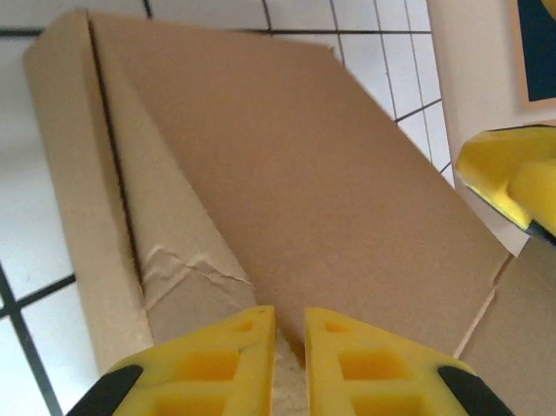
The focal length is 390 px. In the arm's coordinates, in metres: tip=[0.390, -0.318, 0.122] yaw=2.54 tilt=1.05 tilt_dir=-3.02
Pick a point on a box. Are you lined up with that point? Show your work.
Box: pixel (230, 175)
Spot straight below the gripper: (182, 307)
Gap right in the image ≈ 0.005 m
Gap up in the image ≈ 0.041 m
Image right, in the arm's axes = (cos(yaw), sin(yaw)) = (cos(2.54), sin(2.54)) = (-0.824, 0.566)
Image up, in the arm's axes = (-sin(yaw), cos(yaw)) = (-0.566, -0.824)
Move = gap right * image right + gap up * image up = 0.005 * (-0.824, 0.566) + 0.041 * (-0.566, -0.824) = (-0.027, -0.031) m
Target = tip + move = (0.390, -0.318) + (-0.027, -0.031) = (0.363, -0.349) m
Length of the move = sqrt((-0.027)^2 + (-0.031)^2) = 0.041 m
Lined up (within 0.02 m)? 0.041 >= 0.02, so no
